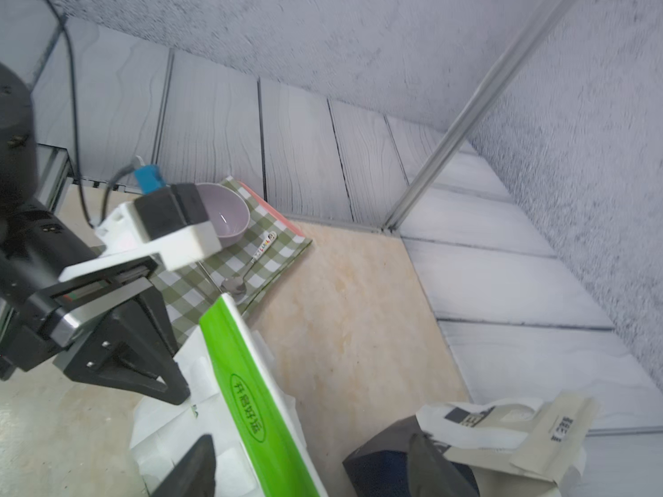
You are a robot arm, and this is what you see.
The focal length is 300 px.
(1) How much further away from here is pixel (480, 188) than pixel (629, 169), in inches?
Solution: 7.4
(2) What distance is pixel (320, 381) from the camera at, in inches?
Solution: 17.7
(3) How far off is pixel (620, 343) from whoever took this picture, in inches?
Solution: 16.8
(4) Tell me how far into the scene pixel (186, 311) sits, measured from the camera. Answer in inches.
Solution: 16.5
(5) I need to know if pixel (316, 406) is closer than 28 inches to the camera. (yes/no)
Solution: Yes.
